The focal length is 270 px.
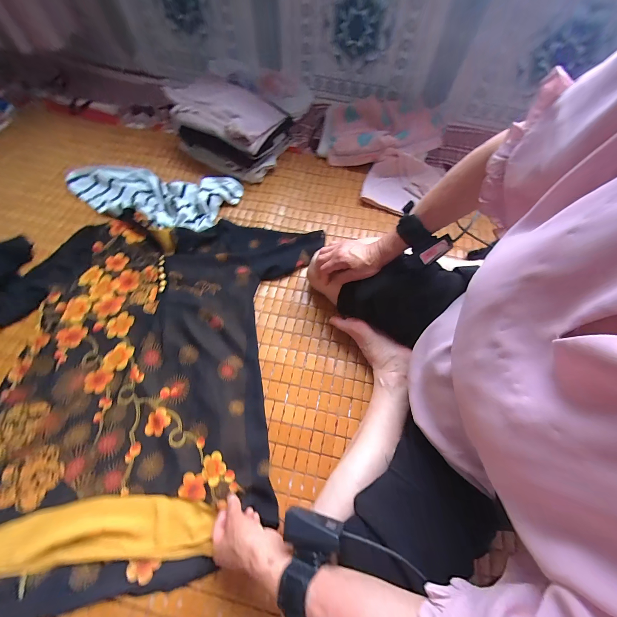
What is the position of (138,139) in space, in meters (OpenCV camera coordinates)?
(-0.534, -0.532, 0.846)

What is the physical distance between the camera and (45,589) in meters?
0.384

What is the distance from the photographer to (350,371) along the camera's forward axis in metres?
0.536

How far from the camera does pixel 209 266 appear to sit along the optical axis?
2.050ft

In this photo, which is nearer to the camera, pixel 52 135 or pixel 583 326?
pixel 583 326

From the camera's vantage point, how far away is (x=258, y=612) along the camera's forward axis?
0.382 m

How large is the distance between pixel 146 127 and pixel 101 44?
0.325 meters

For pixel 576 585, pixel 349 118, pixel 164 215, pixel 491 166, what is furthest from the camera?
pixel 349 118

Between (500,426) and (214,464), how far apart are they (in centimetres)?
42.0

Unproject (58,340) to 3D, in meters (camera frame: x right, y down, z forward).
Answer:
(-0.513, 0.066, 0.550)

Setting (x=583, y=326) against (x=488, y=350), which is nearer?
(x=583, y=326)

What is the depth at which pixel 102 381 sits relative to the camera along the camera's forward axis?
0.519 meters

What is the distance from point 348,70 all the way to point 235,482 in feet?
3.507

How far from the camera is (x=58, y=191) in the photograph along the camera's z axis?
2.403 feet

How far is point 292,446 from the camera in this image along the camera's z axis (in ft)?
1.565

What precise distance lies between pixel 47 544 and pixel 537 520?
0.627 metres

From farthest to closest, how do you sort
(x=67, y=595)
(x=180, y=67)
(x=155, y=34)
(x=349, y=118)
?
(x=180, y=67)
(x=155, y=34)
(x=349, y=118)
(x=67, y=595)

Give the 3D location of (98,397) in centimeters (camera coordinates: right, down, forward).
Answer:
(-39.7, 16.8, 50.9)

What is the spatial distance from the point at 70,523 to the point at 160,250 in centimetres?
52.6

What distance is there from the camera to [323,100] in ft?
2.797

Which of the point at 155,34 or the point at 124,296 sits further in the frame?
the point at 155,34

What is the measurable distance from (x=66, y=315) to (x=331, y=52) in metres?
0.962

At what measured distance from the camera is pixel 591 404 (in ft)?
0.503
